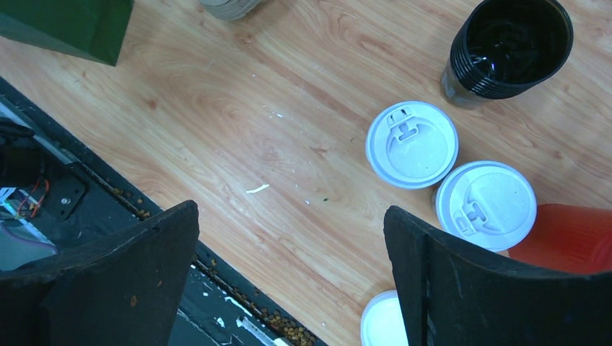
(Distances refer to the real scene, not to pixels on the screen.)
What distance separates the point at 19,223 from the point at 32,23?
318 mm

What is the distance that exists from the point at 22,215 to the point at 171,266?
0.540 meters

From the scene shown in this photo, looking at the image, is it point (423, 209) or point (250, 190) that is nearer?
point (423, 209)

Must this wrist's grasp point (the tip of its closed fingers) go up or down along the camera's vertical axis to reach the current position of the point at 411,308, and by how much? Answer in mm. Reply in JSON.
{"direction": "down", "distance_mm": 31}

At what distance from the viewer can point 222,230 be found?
0.439 meters

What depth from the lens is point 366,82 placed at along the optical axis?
417mm

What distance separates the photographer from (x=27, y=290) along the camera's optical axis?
58 mm

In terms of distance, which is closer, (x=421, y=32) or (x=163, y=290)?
(x=163, y=290)

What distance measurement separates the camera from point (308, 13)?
433 mm

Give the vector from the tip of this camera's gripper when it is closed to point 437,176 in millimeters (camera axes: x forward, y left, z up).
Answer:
(158, -140, 12)

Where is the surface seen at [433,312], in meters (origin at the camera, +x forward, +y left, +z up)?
(0.091, -0.039, -0.042)

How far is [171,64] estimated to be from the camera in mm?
462

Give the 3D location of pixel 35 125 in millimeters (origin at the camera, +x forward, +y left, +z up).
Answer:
(497, 433, 74)

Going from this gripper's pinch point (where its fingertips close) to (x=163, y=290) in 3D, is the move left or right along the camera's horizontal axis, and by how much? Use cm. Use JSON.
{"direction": "left", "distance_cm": 4.4}

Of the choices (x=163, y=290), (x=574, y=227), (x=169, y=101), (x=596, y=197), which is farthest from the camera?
(x=169, y=101)

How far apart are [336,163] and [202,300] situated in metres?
0.272

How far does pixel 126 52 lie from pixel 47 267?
50.0cm

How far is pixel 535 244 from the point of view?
1.075 feet

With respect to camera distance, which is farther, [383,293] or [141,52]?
[141,52]

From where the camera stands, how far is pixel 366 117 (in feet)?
1.360

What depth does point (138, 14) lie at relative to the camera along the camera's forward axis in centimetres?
47.4

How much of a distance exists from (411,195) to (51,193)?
0.538m

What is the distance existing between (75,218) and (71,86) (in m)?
0.208

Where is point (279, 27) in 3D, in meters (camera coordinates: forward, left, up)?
(0.438, 0.033, 0.205)

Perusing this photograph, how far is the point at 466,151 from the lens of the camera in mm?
394

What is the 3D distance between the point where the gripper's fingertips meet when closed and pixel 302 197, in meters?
0.275

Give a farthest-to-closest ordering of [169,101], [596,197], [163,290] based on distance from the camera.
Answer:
[169,101] > [596,197] > [163,290]
